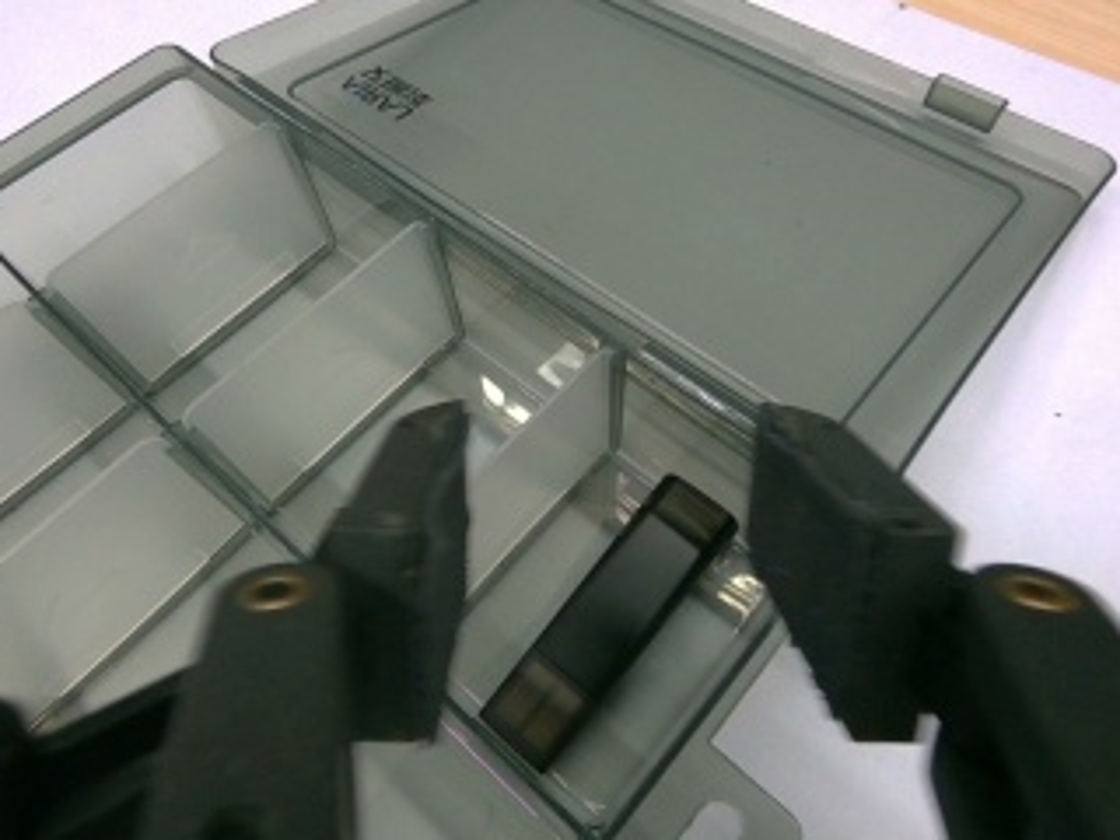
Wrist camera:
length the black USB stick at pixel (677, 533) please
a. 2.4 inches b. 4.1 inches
a

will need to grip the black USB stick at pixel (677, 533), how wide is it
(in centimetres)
1.6 centimetres

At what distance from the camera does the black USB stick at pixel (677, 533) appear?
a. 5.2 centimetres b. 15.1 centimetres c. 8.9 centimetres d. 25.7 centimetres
b

